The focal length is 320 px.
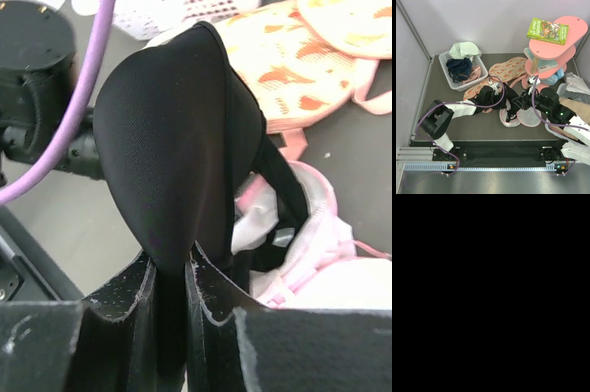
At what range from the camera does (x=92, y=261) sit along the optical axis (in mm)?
415

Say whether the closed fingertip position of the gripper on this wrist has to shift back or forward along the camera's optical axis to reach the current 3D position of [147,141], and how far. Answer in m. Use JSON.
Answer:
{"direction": "back", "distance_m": 0.038}

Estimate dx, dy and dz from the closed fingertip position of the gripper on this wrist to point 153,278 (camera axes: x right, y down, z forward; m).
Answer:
(-0.002, 0.003, -0.055)

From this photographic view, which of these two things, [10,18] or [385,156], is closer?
[10,18]

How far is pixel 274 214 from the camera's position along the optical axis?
0.290 m

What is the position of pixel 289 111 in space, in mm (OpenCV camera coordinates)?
(94, -85, 327)

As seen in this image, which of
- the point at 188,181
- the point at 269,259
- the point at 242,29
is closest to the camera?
the point at 188,181

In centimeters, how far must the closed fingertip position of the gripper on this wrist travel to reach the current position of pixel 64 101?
11.2

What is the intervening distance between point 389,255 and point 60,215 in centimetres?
41.0

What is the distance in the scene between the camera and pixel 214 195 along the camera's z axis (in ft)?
0.473

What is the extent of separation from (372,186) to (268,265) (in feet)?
0.432

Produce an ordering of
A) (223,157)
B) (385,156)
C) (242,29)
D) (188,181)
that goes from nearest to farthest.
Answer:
(188,181) → (223,157) → (385,156) → (242,29)

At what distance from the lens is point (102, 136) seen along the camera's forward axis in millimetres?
113

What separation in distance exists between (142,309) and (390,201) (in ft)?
1.019

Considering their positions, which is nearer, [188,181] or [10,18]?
[188,181]

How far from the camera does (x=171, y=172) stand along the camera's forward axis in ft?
0.364

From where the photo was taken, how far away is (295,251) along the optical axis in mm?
291

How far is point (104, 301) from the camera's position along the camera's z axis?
0.074m

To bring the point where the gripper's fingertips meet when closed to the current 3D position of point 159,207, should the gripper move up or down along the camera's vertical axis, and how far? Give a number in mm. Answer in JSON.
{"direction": "up", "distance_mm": 18}

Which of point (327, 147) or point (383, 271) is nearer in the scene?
point (383, 271)

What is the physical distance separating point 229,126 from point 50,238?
1.277 ft

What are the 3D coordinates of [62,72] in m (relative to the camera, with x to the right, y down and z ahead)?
(-0.074, -0.068, 0.173)

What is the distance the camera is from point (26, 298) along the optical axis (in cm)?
43.3

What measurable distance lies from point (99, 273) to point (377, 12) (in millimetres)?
416

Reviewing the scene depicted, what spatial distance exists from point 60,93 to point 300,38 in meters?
0.269

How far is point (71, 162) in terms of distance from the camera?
0.235m

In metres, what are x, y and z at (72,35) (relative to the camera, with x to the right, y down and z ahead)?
(-0.069, -0.090, 0.175)
